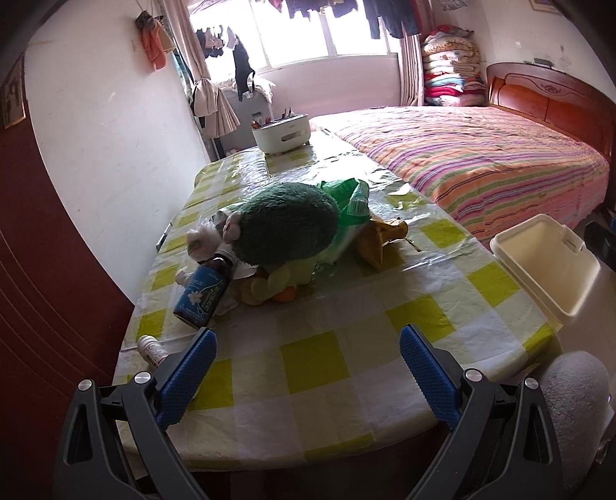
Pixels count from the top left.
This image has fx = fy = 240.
> Need to know if the point at (438, 377) is further from the camera than the point at (277, 250). True or false?
False.
> Verify: the point at (296, 67) has smaller depth from the camera than the point at (393, 109). True or false?
False.
> How far does the point at (302, 180) lie from the point of view of this shot (millimeters)? Answer in a sentence.
The depth of the point at (302, 180) is 553 mm.
> I want to know how far the point at (461, 179) is from the camera. In millimeters, please. Answer in a sentence.
From the lens, the point at (461, 179) is about 416 mm away.
> Estimate the camera's range to the point at (438, 310). In millimeters, please. Answer in a sentence.
Measured from the camera, the point at (438, 310) is 215 mm away.
